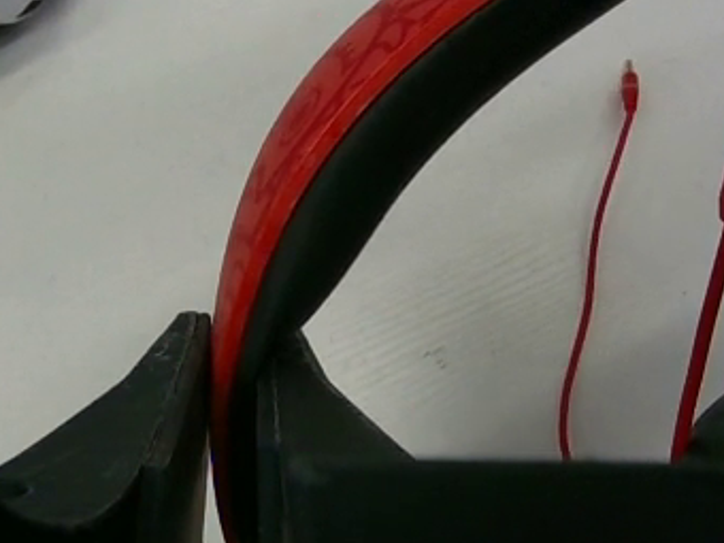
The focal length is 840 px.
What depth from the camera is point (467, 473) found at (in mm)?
35

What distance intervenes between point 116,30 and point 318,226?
0.322 meters

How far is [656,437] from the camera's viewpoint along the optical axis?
326 millimetres

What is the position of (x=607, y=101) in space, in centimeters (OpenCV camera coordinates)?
(10.9, -7.6, 38.2)

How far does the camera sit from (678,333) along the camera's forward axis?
13.46 inches

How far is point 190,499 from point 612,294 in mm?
271

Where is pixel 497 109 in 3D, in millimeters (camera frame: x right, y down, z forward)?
(60, -73, 379)

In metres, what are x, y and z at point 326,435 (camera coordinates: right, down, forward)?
(-0.004, 0.018, 0.090)

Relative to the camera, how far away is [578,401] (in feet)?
1.084

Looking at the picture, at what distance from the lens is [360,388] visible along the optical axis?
32.9 cm

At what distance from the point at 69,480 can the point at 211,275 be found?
0.895 feet

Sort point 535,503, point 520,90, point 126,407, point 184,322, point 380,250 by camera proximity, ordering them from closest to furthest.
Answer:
point 535,503 → point 126,407 → point 184,322 → point 380,250 → point 520,90

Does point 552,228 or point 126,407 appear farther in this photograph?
point 552,228

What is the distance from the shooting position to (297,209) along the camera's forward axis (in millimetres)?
110

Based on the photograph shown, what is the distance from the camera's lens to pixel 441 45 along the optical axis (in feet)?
0.347

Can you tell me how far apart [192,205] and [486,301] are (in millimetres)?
130

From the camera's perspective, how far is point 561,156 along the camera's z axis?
37.0 cm

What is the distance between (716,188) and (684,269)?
0.041 metres

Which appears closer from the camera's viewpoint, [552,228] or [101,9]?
[552,228]

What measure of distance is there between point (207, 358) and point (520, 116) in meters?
0.279

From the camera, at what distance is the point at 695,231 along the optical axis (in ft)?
1.177

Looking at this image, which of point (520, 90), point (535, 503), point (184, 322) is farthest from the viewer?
point (520, 90)
